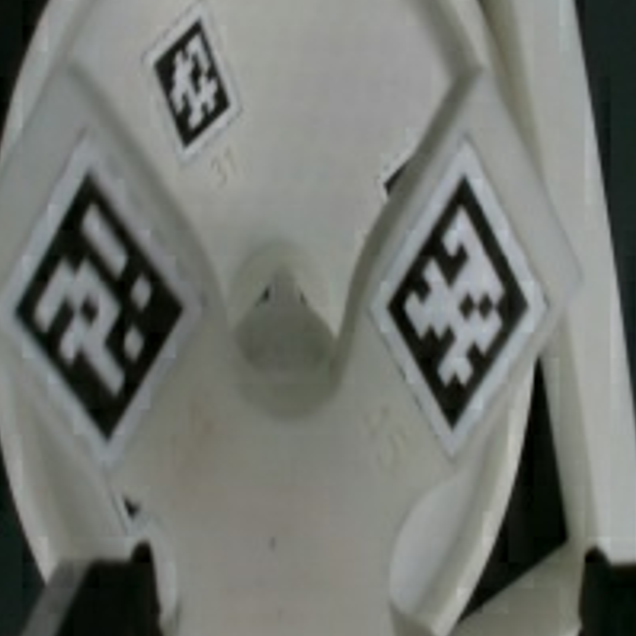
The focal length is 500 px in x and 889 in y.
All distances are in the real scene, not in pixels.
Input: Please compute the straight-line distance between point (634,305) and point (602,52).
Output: Estimated: 6.4 cm.
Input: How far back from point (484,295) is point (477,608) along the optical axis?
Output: Roughly 13.5 cm.
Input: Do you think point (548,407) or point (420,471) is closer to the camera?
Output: Point (420,471) is nearer the lens.
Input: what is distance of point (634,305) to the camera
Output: 21.9 cm, roughly.
